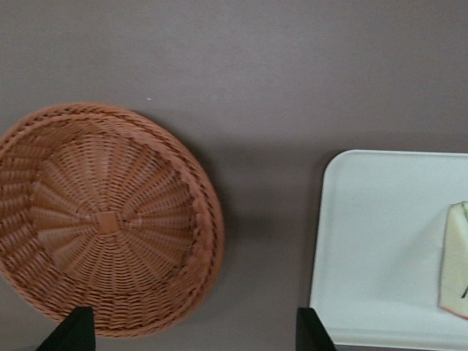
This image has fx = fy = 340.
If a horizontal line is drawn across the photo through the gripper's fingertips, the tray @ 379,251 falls above it.
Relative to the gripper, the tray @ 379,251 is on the right.
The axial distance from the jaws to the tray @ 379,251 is 26.2 cm.
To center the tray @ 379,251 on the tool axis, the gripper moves 21.1 cm right and 5.5 cm down.
